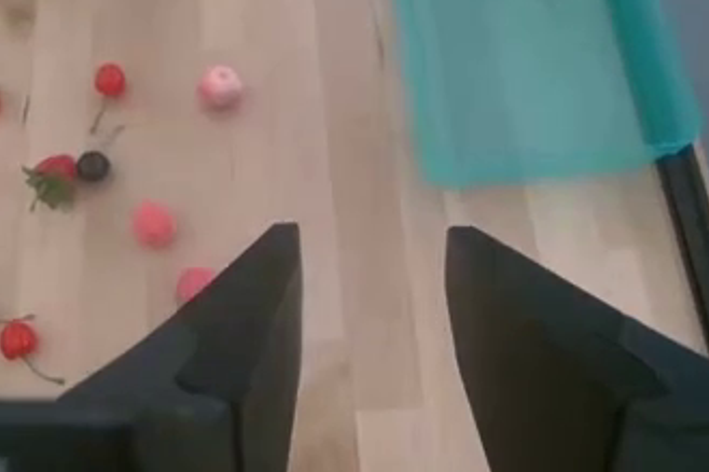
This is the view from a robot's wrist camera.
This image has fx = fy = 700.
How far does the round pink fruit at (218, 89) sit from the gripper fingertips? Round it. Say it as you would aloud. forty-three centimetres
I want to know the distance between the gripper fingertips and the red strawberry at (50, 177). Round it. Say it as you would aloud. forty-four centimetres
